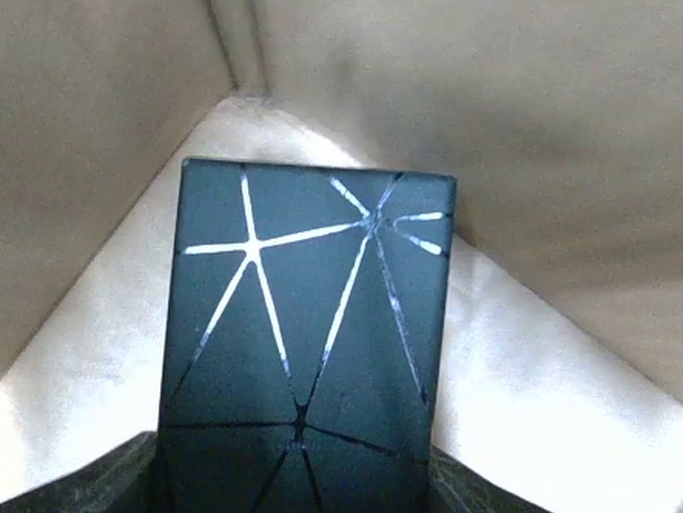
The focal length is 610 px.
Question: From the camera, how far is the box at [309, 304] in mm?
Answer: Around 118 mm

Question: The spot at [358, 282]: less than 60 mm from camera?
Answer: No

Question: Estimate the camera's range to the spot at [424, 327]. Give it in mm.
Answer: Around 120 mm

